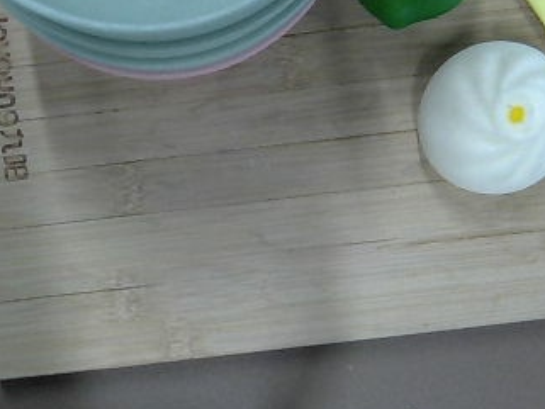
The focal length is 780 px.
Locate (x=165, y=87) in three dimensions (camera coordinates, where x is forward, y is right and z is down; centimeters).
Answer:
(32.7, -4.5, -4.9)

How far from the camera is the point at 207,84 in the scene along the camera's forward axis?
328 millimetres

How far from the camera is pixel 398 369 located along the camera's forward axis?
35.0cm

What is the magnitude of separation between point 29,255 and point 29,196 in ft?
0.083

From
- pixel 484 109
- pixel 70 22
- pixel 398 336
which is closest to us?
pixel 70 22

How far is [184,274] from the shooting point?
0.329 m

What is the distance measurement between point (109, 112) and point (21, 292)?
3.34 inches

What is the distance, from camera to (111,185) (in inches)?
12.85

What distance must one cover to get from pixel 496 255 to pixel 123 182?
16.0cm

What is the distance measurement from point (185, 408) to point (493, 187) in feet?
0.528

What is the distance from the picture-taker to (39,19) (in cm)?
22.1

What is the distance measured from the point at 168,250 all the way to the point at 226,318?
0.038 m

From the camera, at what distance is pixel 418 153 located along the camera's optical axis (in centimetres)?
33.4

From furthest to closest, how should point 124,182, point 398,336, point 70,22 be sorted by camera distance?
point 398,336
point 124,182
point 70,22

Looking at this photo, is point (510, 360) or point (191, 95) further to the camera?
point (510, 360)

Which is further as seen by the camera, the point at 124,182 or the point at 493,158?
the point at 124,182

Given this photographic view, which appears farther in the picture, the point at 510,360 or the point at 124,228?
the point at 510,360

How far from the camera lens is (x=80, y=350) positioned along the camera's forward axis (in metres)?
0.327

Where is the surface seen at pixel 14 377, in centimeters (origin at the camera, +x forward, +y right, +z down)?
(32.6, -11.0, 7.4)

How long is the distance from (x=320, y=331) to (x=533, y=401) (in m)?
0.103

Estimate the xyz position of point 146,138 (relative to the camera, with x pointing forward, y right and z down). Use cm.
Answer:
(32.7, -5.3, -2.8)

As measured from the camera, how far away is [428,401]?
13.84 inches

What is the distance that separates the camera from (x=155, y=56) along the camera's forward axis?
239mm
